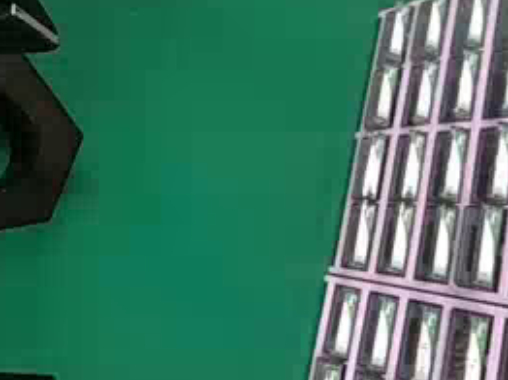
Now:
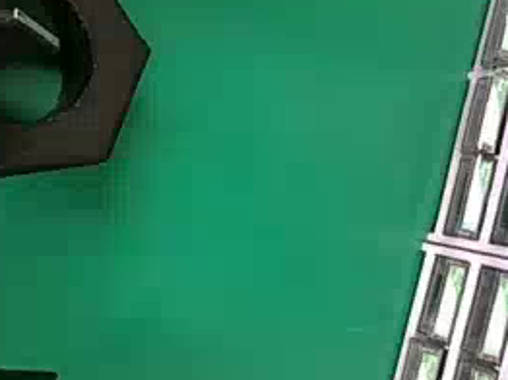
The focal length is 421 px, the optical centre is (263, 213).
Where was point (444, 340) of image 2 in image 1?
[344, 356]
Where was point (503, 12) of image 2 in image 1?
[377, 87]
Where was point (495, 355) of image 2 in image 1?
[381, 365]
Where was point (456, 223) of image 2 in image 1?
[350, 257]
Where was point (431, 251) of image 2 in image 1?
[331, 281]
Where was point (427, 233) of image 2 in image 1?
[328, 266]
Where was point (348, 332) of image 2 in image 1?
[261, 355]
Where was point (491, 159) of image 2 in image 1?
[374, 204]
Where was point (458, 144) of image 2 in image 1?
[350, 191]
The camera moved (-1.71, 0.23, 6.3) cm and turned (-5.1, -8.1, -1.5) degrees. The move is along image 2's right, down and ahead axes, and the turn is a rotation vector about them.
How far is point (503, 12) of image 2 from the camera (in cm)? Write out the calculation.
In image 1: (377, 87)
Lens distortion: small
With the camera's turn undone = (377, 87) rotated by (5.1, 8.1, 1.5) degrees = (453, 41)
Disparity in x = 453 − 503 = -50 px
Pixels from centre = 453 − 263 = 190 px
Depth = (focal length × move right − pixels from centre × move ahead) ÷ disparity = (421 × (-1.71) − 190 × 6.3) ÷ (-50) = (-719.91 − 1197) ÷ (-50) = -1916.91 ÷ (-50) = 38.3 cm
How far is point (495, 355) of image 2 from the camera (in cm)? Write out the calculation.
In image 1: (381, 365)
Lens distortion: small
With the camera's turn undone = (381, 365) rotated by (5.1, 8.1, 1.5) degrees = (440, 334)
Disparity in x = 440 − 495 = -55 px
Pixels from centre = 440 − 263 = 177 px
Depth = (focal length × move right − pixels from centre × move ahead) ÷ disparity = (421 × (-1.71) − 177 × 6.3) ÷ (-55) = (-719.91 − 1115.1) ÷ (-55) = -1835.01 ÷ (-55) = 33.4 cm
